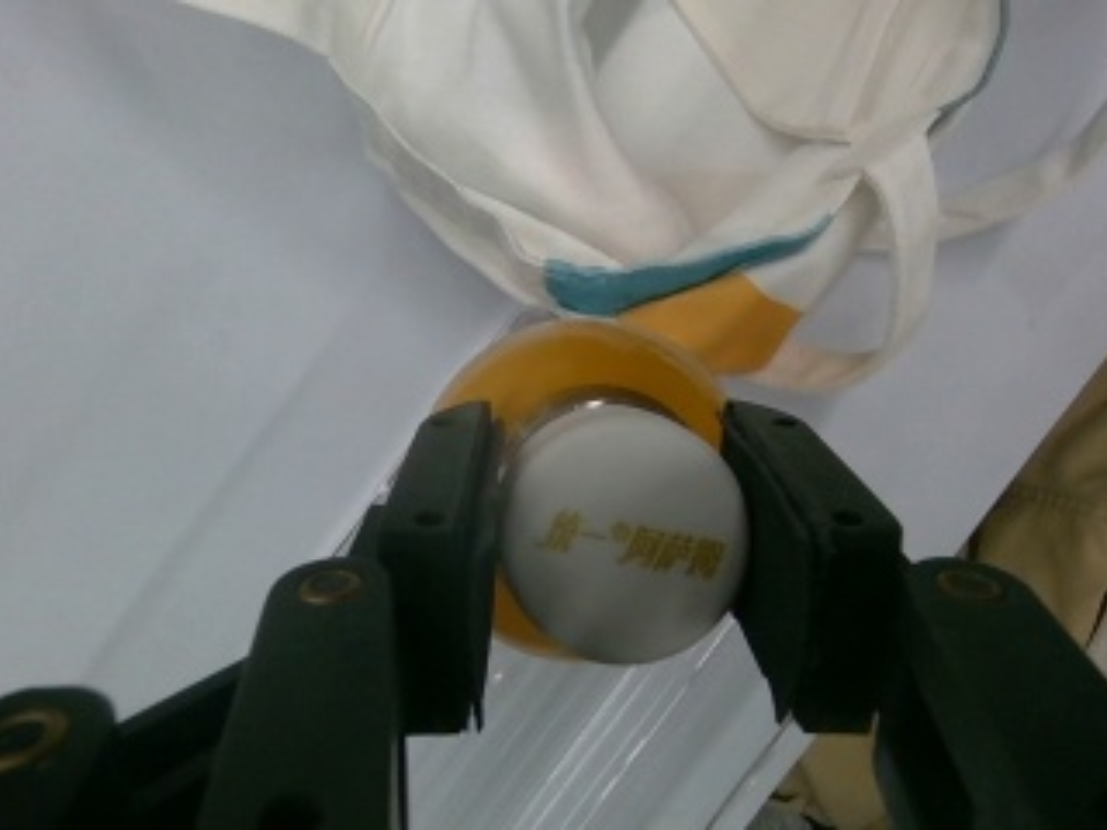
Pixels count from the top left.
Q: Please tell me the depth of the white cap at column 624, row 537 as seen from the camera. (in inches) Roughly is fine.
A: 3 in
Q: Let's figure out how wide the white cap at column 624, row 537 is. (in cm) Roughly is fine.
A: 3 cm
